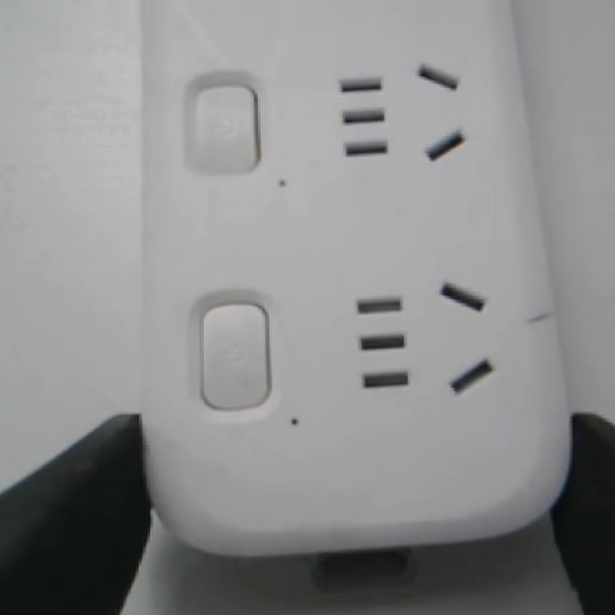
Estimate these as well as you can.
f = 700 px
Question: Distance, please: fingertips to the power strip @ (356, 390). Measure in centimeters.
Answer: 2.1 cm.

